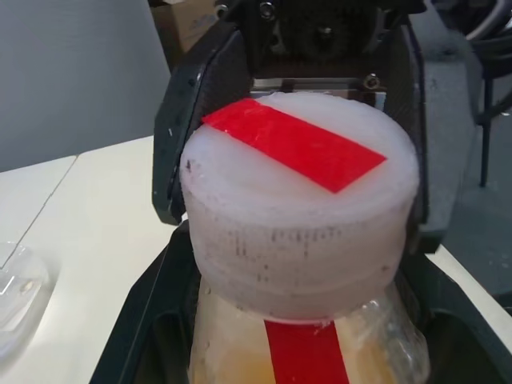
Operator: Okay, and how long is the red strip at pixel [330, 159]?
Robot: 1.2 inches
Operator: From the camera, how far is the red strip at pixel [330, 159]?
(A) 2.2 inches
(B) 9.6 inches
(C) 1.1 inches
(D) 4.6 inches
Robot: (A)
